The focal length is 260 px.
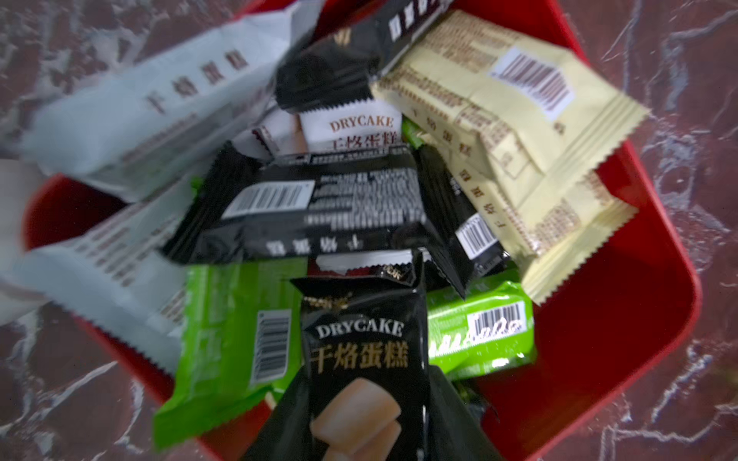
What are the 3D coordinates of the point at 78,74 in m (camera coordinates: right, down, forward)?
(-0.145, -0.073, 0.129)

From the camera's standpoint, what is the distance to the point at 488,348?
0.395ft

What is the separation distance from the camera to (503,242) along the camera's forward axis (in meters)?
0.110

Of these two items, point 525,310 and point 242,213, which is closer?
point 242,213

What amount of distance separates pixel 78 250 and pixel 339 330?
89mm

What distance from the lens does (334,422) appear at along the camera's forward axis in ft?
0.265

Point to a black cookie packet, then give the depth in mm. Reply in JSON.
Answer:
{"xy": [360, 360], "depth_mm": 83}

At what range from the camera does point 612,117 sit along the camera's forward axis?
83 millimetres

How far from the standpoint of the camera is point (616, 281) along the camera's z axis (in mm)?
132

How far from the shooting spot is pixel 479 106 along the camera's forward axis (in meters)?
0.082

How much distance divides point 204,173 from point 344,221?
0.225 ft

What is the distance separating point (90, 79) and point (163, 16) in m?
0.048

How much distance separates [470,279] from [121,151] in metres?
0.123

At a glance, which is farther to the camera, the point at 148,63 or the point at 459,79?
the point at 459,79

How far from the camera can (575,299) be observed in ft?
0.484

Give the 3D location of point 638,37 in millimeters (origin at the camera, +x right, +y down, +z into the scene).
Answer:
(153, -102, 146)

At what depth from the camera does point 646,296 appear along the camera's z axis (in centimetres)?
11.7

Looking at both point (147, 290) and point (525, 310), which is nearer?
point (147, 290)
